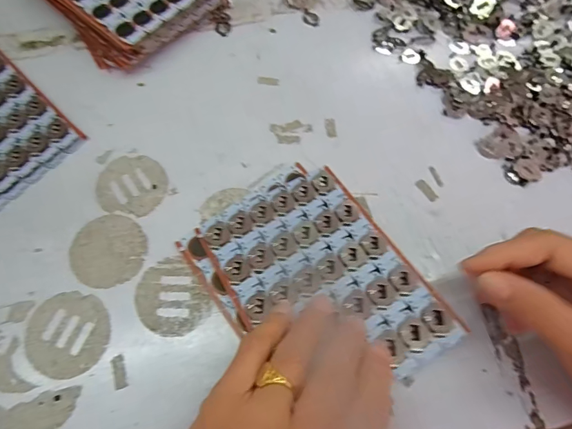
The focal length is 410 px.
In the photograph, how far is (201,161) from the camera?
0.32 metres

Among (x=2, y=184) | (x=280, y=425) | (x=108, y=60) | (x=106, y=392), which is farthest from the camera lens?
(x=108, y=60)

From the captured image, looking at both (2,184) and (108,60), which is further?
(108,60)

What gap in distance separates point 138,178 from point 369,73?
0.22 metres

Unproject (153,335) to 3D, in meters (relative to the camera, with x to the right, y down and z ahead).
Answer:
(-0.090, 0.080, 0.268)

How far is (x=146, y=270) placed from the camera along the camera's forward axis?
28.3 cm

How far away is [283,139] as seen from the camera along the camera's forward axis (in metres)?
0.34

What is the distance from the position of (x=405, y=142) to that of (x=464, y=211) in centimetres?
7.1

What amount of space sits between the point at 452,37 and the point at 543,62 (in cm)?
8.3

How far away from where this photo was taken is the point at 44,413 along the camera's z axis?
24.1 cm

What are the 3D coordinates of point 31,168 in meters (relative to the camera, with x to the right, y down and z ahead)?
(-0.196, -0.035, 0.292)

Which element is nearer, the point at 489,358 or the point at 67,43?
the point at 489,358

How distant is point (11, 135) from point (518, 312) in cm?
36.8

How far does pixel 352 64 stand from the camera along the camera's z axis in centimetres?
37.5

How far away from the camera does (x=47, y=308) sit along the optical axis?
0.26m

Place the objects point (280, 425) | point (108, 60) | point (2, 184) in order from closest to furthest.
point (280, 425) < point (2, 184) < point (108, 60)

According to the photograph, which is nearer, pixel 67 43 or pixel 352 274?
pixel 352 274

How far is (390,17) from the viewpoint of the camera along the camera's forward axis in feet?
1.32

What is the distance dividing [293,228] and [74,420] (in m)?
0.19

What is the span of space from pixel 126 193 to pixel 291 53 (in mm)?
199

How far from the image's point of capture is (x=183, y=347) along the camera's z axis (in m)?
0.27

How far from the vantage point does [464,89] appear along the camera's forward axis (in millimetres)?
373

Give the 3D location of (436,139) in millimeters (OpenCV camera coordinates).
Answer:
(123, -63, 352)
